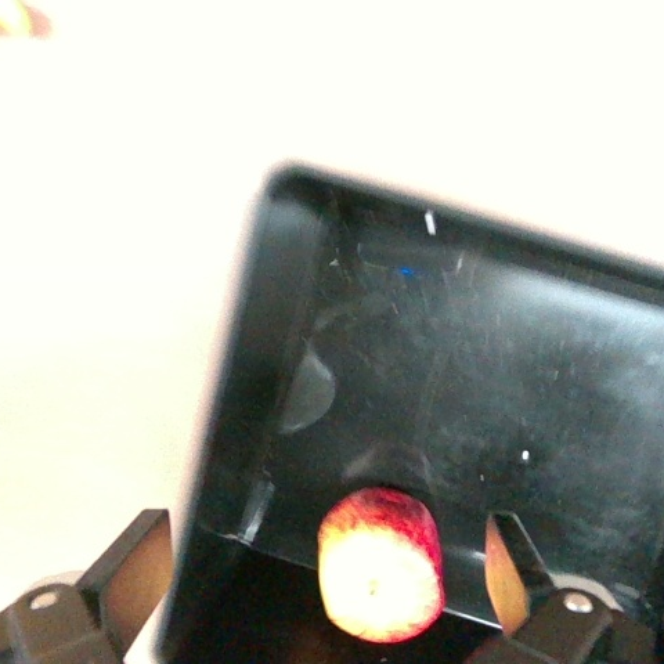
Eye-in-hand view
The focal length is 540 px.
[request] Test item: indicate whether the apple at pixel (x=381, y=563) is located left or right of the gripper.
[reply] Pretty sure it's right.
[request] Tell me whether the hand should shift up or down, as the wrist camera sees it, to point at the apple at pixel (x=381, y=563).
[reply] That's a move down.
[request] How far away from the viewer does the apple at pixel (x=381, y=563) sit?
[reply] It's 26.8 cm away.
